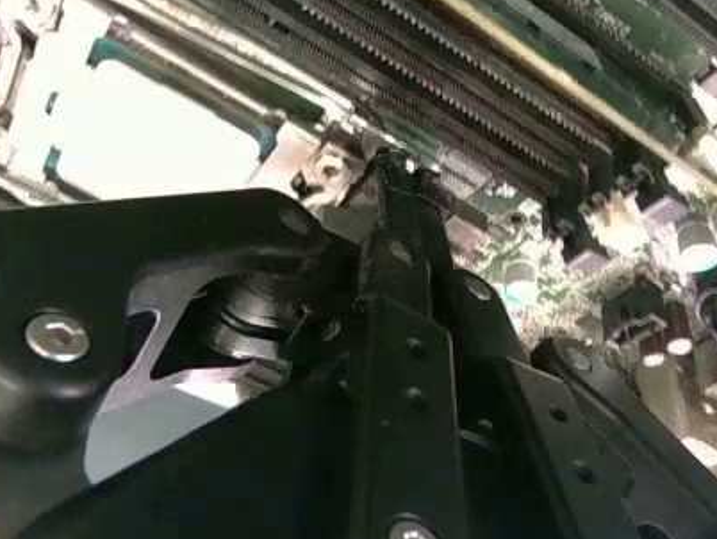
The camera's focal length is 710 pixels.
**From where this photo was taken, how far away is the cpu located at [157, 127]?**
0.152 m

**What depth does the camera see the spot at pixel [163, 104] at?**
0.147 m

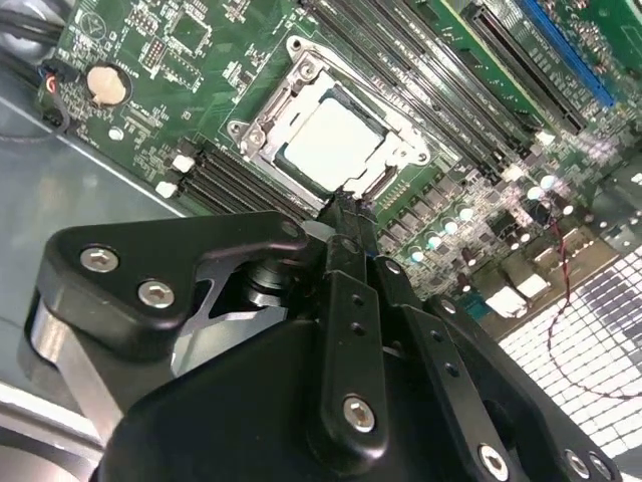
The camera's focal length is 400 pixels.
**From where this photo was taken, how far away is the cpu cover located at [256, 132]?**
0.220 m

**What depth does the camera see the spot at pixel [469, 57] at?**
0.192 m

